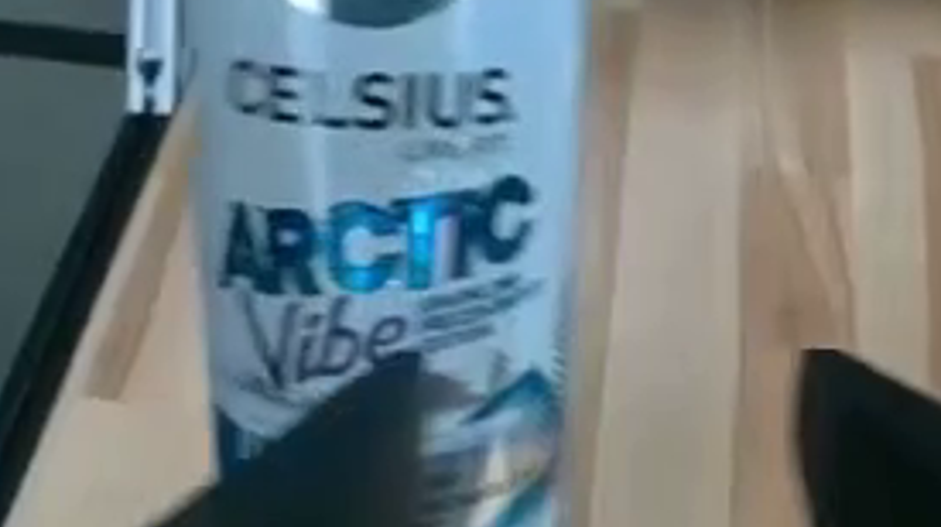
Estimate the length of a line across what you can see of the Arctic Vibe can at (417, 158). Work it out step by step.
Actual span ≈ 5.2 cm
Endpoints: (196, 169), (576, 151)
Apparent span = √((576 − 196)² + (169 − 151)²) = 380 px
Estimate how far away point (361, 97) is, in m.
0.142
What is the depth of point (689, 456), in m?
0.366
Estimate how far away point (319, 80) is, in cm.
14.1
